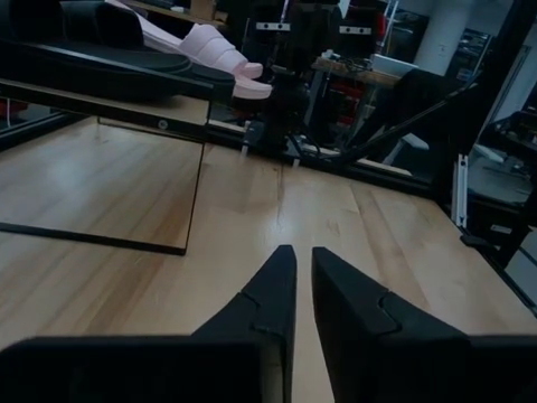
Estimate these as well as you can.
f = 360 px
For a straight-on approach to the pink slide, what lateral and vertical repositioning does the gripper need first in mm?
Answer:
The offset is 99 mm left and 90 mm up.
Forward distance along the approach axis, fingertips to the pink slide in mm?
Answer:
425 mm.
